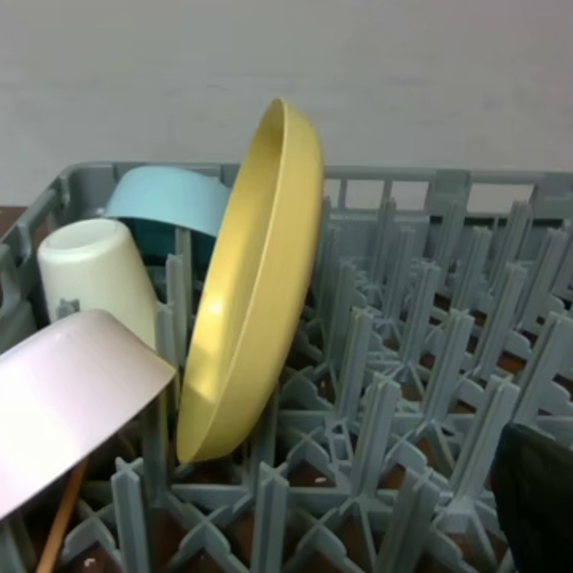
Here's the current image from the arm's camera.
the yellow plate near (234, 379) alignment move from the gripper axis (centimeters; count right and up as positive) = [0.2, -3.7]
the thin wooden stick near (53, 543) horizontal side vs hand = left
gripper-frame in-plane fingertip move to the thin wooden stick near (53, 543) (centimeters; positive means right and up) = [-8.0, -13.4]
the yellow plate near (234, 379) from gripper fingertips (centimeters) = 9.1
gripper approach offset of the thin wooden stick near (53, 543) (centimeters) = 9.1
